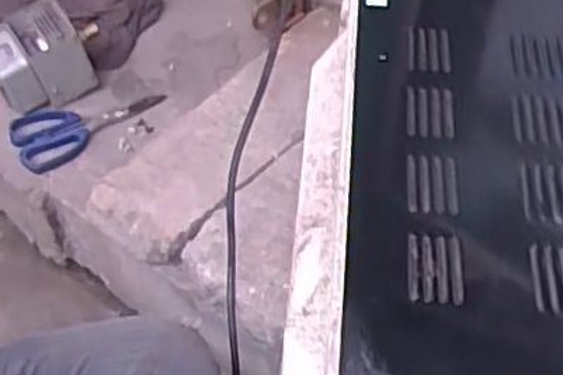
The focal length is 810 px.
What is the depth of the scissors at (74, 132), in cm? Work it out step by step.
Opposite edges: (23, 165), (166, 94)
Physical size across the view ≈ 17.6 cm
Apparent size = √((166 - 23)² + (165 - 94)²) = 160 px
Depth = focal length × physical size / apparent size = 810 × 17.6 / 160 = 89.1 cm
